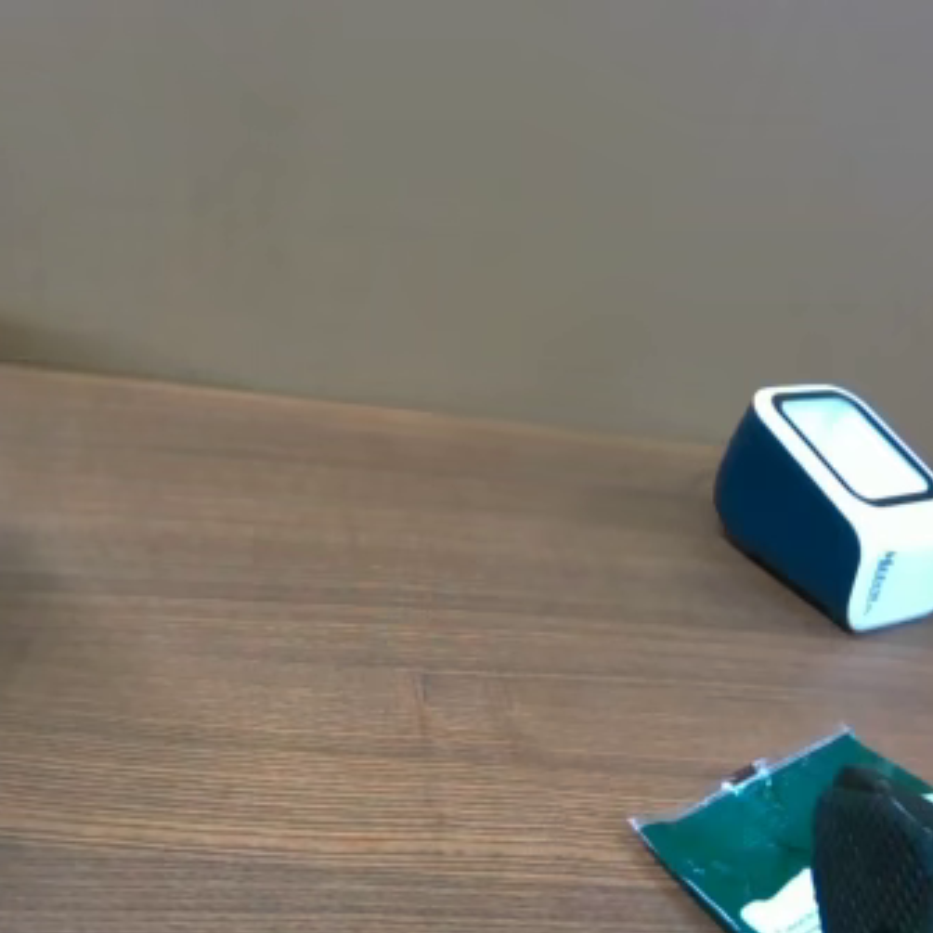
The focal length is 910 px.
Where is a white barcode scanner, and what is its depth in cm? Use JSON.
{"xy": [839, 513], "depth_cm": 45.3}
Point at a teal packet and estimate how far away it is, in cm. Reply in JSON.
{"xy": [736, 848], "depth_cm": 32.8}
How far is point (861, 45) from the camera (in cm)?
53.3
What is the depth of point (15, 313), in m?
0.601
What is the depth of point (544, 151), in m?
0.559
